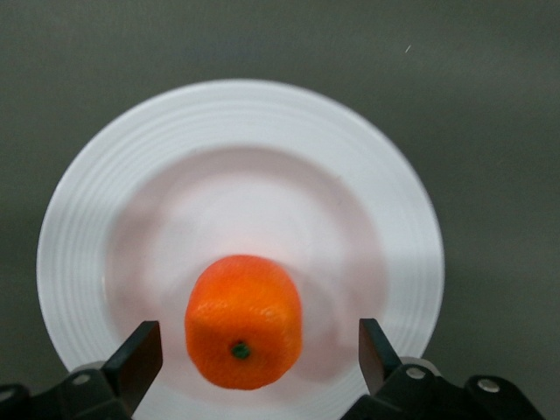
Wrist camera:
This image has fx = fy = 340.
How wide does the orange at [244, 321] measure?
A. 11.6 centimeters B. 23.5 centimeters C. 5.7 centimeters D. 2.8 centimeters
C
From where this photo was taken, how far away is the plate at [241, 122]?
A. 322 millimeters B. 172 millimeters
B
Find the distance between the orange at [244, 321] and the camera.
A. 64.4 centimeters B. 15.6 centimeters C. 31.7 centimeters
B
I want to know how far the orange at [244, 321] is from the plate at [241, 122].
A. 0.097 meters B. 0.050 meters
A
